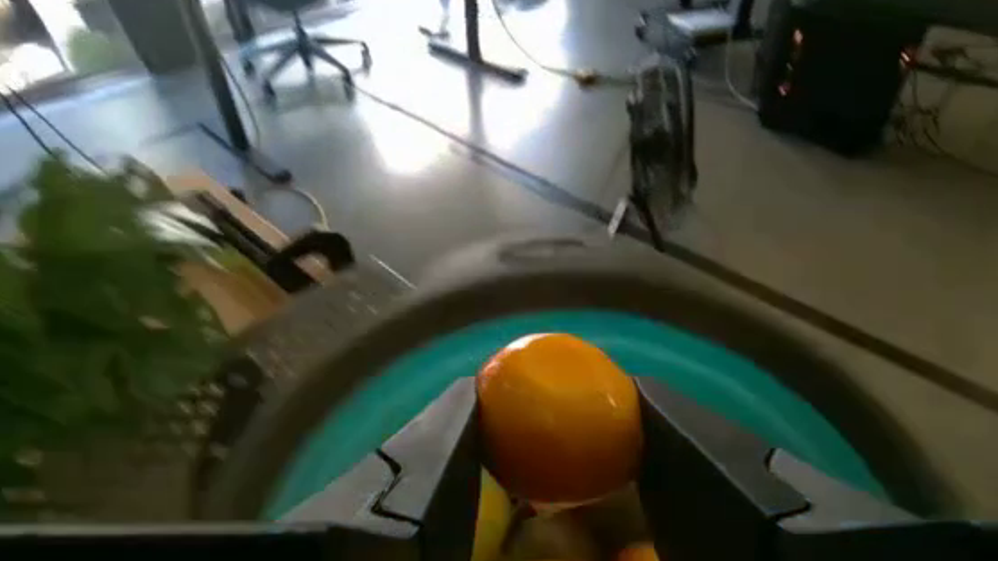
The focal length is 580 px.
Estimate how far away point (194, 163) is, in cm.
238.7
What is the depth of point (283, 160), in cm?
241.9
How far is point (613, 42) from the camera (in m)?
3.23
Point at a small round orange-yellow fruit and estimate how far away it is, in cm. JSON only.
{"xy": [561, 432], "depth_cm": 8.5}
